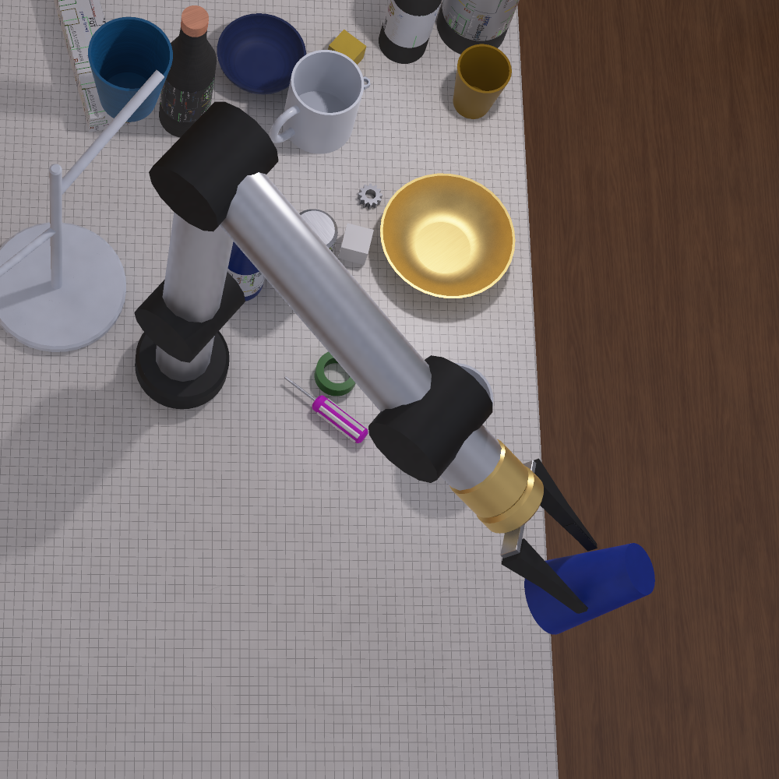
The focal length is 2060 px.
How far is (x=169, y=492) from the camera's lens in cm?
230.7

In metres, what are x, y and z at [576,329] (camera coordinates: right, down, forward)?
(0.286, -0.091, 3.140)

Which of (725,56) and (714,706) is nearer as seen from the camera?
(714,706)

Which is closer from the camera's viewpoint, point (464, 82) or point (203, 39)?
point (203, 39)

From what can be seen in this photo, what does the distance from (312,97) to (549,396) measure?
0.773 metres

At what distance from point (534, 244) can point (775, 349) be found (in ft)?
1.328

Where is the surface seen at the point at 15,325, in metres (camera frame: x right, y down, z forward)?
(-0.424, -0.073, 2.334)

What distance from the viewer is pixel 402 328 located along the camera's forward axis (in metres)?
2.418

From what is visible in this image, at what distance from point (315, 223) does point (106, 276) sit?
259 millimetres

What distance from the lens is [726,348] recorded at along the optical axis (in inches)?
124.65

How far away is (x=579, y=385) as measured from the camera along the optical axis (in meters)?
3.108

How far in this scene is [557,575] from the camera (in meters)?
1.990

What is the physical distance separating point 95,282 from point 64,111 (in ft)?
0.752

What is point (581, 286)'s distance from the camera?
3166 millimetres

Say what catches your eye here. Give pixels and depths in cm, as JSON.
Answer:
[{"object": "cube", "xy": [355, 244], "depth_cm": 241.1}]

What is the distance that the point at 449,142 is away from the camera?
251.2 centimetres

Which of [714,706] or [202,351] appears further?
[714,706]

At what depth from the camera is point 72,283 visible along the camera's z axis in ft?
7.748
